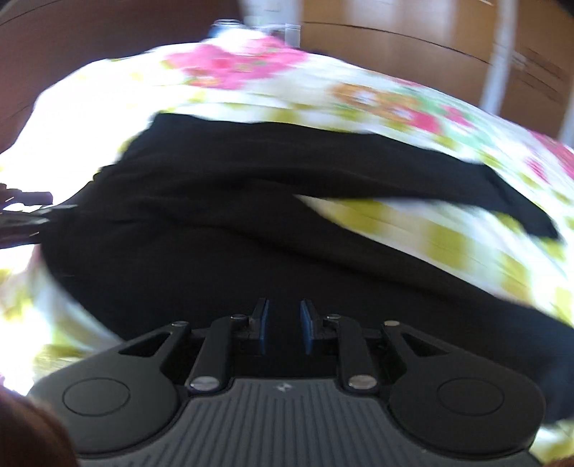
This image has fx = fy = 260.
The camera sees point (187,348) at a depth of 77 mm.
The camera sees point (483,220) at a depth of 285 mm.
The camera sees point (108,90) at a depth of 457 mm.
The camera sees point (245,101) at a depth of 524 mm.
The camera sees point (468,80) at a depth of 1457 mm.
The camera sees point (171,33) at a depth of 780 mm.
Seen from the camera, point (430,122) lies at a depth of 523 mm.
